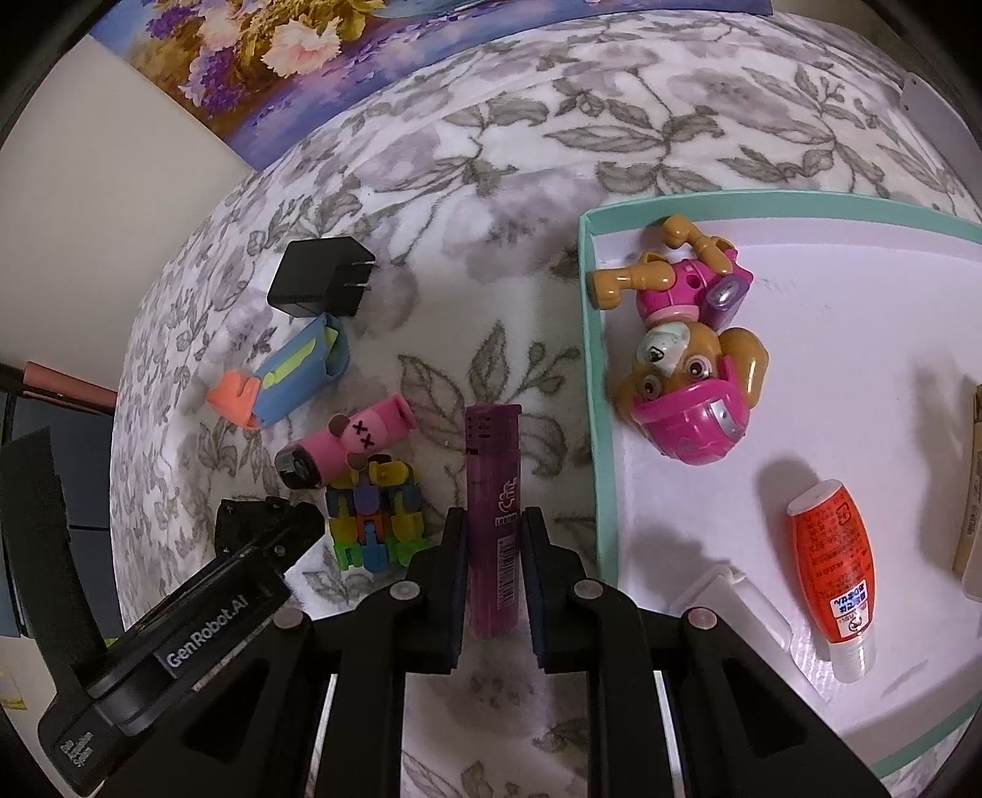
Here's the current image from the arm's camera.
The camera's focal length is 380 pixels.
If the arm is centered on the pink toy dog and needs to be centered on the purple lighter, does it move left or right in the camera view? left
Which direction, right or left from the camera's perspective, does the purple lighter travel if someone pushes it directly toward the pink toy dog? right
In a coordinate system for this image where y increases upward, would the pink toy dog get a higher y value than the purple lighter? yes
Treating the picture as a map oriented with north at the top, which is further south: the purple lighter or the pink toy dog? the purple lighter
